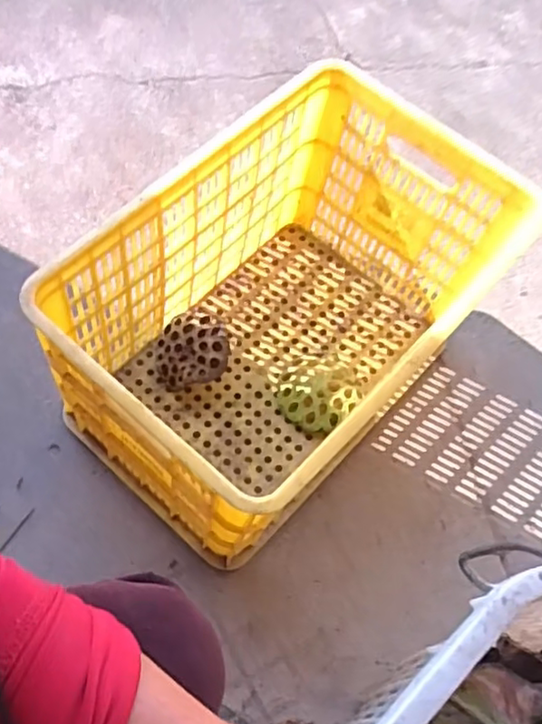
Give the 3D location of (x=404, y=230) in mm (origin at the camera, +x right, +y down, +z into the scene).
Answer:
(194, -192, 1019)

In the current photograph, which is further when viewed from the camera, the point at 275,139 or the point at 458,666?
the point at 275,139

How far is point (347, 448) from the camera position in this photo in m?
0.973

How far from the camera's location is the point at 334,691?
79.7cm

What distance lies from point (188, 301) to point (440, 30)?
38.63 inches

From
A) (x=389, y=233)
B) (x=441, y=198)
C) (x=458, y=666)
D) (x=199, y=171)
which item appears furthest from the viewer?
(x=389, y=233)

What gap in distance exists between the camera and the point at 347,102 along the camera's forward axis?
37.97 inches

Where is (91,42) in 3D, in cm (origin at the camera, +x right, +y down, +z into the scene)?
(-40.3, -70.0, 144.0)

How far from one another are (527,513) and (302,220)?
587 millimetres

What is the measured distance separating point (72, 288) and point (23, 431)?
296 mm

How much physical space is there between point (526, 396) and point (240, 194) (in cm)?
54.8

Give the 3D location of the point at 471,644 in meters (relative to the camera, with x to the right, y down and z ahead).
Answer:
(0.155, 0.222, 0.508)

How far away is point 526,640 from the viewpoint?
653mm

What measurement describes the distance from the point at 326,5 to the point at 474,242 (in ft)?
3.099

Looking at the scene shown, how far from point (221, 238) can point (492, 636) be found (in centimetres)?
66.6

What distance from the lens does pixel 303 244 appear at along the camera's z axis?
1160 mm

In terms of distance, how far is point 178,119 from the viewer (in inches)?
50.84

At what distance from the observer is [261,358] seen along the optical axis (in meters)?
1.031

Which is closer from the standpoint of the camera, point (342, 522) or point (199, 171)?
point (199, 171)

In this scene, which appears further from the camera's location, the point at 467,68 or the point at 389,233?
the point at 467,68

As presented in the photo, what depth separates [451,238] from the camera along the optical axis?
0.968 metres

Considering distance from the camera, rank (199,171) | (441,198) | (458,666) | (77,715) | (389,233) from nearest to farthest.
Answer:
(77,715) < (458,666) < (199,171) < (441,198) < (389,233)

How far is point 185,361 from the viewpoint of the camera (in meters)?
0.955
